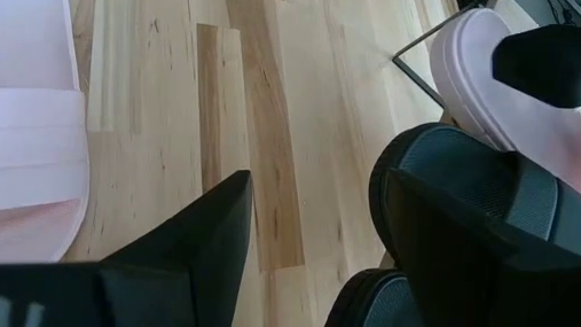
Which way should the camera turn, left or right, for the pink slide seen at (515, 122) to still be visible after whatever is at the centre of the current view has left the frame?
right

If the gripper's shell got scuffed by the pink slide, which side, left or right in the camera's view, would the scuff most likely be on?
right

